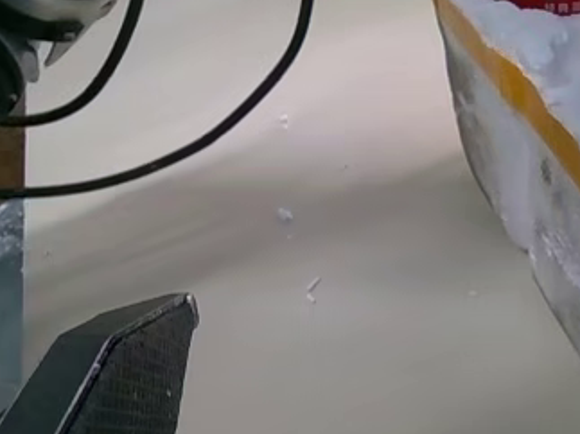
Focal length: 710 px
<question>Depth estimate for point [444, 20], please.
A: 7 in
B: 11 in</question>
<answer>B: 11 in</answer>
<question>How much distance separates the camera from point [568, 302]?
A: 9 in
B: 18 in</question>
<answer>A: 9 in</answer>
<question>Depth reading at point [167, 226]?
A: 14 in
B: 7 in</question>
<answer>A: 14 in</answer>
<question>i need the depth for point [295, 230]
A: 61 in
B: 22 in
C: 37 in
D: 13 in</question>
<answer>D: 13 in</answer>
<question>Measure the straight-line distance from point [444, 20] to point [167, 226].
A: 2 in
B: 7 in
C: 1 in
D: 4 in</question>
<answer>B: 7 in</answer>
<question>Please tell me the depth of point [123, 361] as seen from the camera.
A: 3 in
B: 5 in</question>
<answer>A: 3 in</answer>
